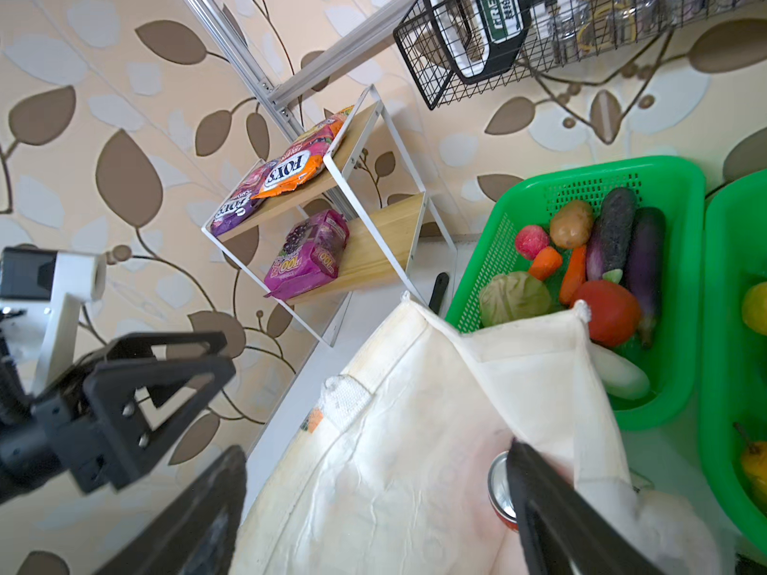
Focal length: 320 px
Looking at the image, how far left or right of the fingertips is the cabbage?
18.7 centimeters right.

